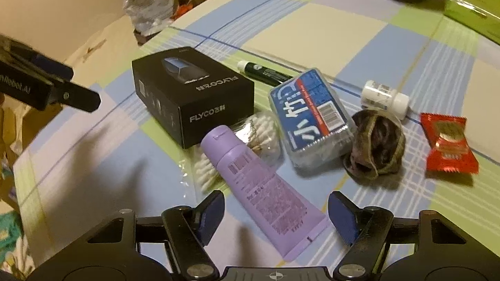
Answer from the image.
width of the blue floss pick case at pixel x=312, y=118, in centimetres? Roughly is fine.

5 centimetres

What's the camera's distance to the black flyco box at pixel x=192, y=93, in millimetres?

That's 206 millimetres.

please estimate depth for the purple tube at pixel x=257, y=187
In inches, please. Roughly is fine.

7 inches or so.

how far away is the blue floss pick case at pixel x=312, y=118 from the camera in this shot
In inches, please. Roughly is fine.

Depth: 8 inches.

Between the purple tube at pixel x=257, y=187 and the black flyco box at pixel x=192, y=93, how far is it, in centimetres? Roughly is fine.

Somewhere around 9 centimetres.

